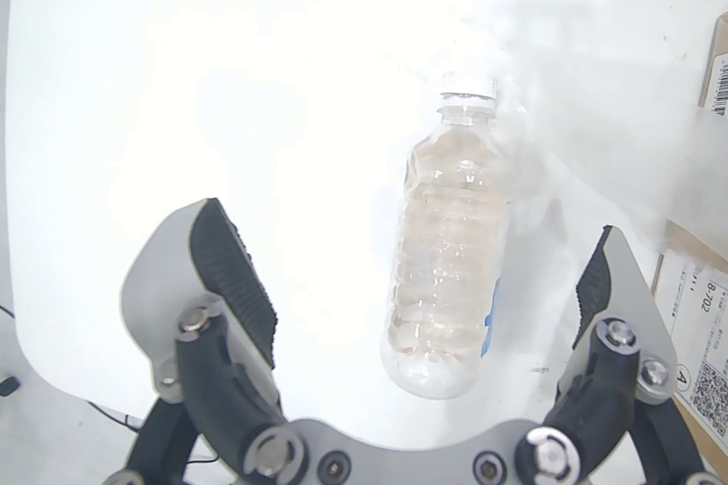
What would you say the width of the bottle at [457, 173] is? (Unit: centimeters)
~5.7 centimeters.
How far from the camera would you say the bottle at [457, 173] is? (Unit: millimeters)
~180 millimeters.
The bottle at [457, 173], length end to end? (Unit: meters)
~0.177 meters.
